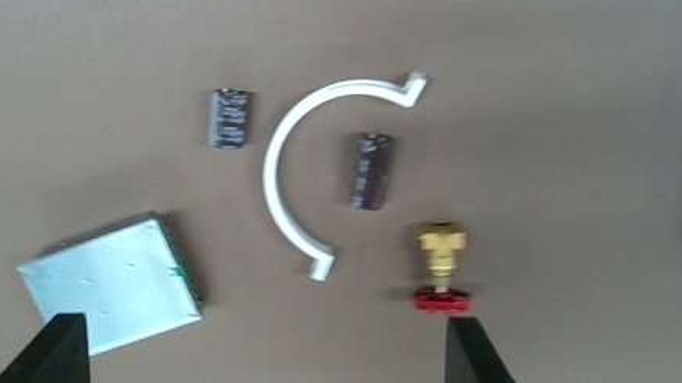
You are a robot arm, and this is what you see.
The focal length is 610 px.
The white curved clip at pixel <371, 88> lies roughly 13.9 inches from the fingertips.
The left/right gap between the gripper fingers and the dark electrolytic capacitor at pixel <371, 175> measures 2.6 inches right.
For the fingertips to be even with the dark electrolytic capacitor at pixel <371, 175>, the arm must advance 13.7 inches.
